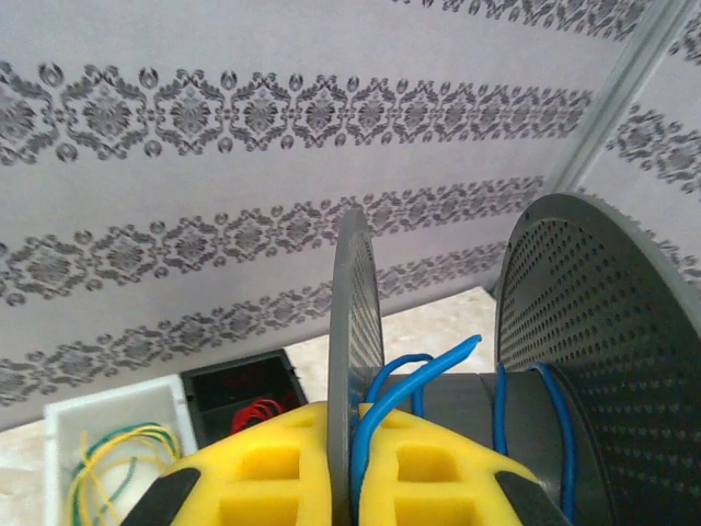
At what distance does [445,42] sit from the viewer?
42.1 cm

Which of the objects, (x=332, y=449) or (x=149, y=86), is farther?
(x=149, y=86)

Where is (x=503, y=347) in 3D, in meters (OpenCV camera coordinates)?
(0.069, 0.035, 0.186)

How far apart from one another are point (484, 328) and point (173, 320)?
0.503 metres

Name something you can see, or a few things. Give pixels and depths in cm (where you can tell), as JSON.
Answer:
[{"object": "blue cable", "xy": [422, 373]}, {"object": "white bin", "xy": [110, 460], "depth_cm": 44.2}, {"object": "black bin", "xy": [225, 389], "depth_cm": 49.9}]

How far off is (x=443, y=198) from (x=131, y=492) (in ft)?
1.637

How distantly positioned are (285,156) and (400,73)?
5.47 inches

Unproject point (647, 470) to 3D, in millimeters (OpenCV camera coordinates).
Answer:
(71, 48, 100)

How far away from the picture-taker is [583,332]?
0.124 metres

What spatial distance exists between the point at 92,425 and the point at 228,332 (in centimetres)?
17.3

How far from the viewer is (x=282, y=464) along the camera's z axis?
7.3 cm

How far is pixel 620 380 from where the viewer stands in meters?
0.108

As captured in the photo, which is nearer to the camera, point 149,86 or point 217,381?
point 149,86

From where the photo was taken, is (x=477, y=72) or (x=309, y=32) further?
(x=477, y=72)

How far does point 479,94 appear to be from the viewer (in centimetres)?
49.3

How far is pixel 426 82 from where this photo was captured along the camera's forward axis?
444 mm

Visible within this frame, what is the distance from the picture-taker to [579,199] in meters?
0.122

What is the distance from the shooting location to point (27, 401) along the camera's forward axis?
0.443 metres
